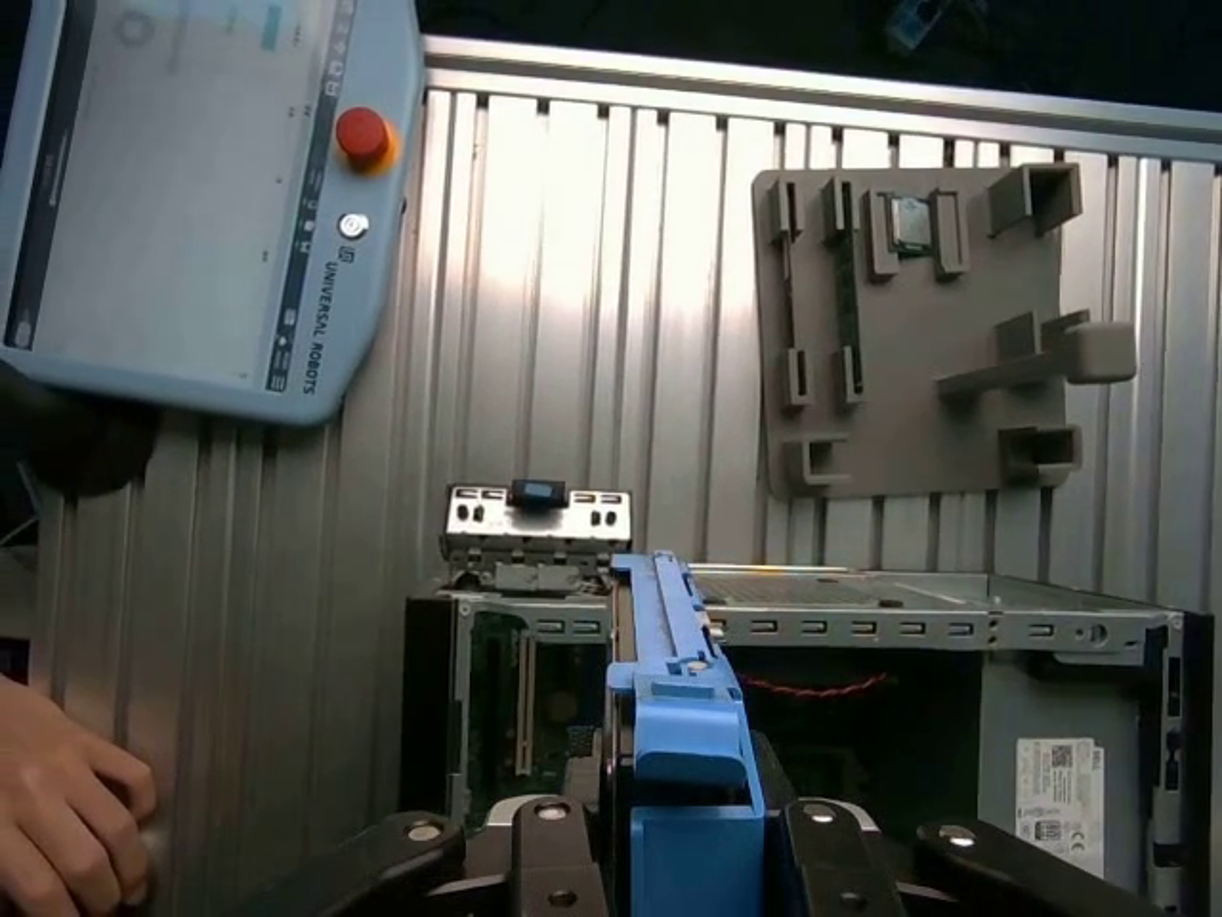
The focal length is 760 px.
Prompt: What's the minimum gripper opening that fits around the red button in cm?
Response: 2.9 cm.

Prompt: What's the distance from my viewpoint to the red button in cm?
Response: 43.4 cm.

